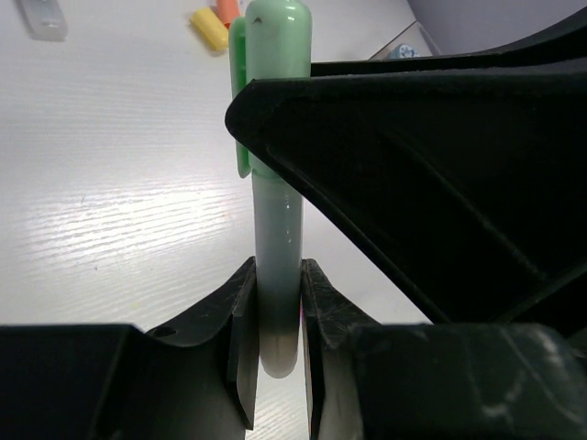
how far away is pixel <482, 358> from the camera in this shot
In inches, please. Answer in JSON.
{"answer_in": 1.3}
please estimate depth for pixel <121, 89>
In inches, please. Answer in JSON.
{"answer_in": 11.1}
What's the length of the vector from the yellow eraser located at <209, 27> to pixel <116, 132>, in inches? Answer in JSON.
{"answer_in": 6.0}
From this vantage point, how far off is pixel <467, 178>, in inches? Answer in JSON.
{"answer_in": 3.0}
